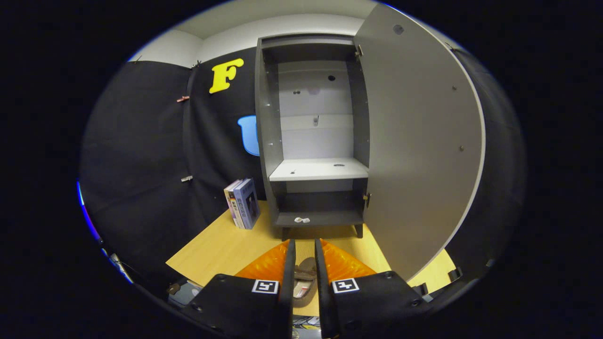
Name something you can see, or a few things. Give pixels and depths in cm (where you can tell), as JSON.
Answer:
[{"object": "wooden table", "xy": [226, 245], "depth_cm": 52.9}, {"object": "brown shoe", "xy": [304, 280]}, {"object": "shoe cabinet", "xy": [268, 141], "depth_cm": 49.7}, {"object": "dark bottom shelf", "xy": [320, 217], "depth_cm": 53.7}]

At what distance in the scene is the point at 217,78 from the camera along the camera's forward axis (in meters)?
0.758

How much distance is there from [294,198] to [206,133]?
0.781 metres

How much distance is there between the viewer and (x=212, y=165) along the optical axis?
0.939m

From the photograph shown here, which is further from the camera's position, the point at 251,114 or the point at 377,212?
the point at 251,114

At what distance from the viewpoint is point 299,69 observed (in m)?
0.590

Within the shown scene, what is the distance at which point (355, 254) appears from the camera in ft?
1.509

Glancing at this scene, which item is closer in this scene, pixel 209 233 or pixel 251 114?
pixel 209 233

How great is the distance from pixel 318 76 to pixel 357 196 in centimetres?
67.5

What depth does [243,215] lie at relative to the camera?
2.065 ft

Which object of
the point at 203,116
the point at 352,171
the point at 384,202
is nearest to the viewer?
the point at 384,202

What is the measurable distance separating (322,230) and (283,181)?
305mm

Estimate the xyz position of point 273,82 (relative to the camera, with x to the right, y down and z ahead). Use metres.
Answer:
(-0.133, -0.448, 0.526)

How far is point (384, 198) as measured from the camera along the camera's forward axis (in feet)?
1.113

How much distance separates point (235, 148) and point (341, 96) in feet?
2.393

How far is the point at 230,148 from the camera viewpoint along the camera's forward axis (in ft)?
3.014

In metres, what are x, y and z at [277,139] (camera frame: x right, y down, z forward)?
(-0.115, -0.174, 0.624)

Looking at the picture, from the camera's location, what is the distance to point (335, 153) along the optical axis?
0.729 m
